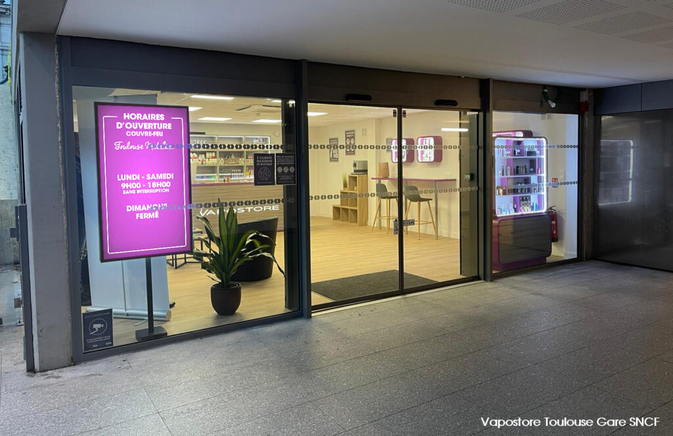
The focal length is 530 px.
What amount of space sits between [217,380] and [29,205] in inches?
67.2

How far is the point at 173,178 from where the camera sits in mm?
4004

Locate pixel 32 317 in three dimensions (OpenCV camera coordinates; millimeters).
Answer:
(-2061, 675, 3564)

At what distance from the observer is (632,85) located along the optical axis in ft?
21.1

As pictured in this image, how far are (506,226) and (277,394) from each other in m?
4.07

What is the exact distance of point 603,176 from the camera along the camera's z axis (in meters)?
6.83

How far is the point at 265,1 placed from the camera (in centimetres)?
295

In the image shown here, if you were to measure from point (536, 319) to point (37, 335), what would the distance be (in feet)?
12.6

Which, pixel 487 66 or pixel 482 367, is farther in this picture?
pixel 487 66

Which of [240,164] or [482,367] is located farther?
[240,164]

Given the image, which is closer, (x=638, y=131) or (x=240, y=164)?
(x=240, y=164)

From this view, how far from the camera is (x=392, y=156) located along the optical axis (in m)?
5.21

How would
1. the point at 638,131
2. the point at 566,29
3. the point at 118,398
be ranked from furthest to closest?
the point at 638,131 > the point at 566,29 > the point at 118,398

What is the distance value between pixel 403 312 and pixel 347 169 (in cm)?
141

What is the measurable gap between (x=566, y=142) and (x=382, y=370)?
15.6ft

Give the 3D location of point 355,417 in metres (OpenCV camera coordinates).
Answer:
(0.10, 1.06, 2.80)

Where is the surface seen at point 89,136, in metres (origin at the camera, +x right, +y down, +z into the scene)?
(-1.75, -0.58, 3.73)

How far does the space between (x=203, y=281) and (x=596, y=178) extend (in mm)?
5319

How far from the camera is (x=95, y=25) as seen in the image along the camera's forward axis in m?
3.31

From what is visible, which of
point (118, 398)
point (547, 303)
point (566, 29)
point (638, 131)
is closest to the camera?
point (118, 398)

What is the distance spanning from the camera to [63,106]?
141 inches

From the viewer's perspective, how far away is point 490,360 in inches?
140

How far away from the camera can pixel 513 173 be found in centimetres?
636
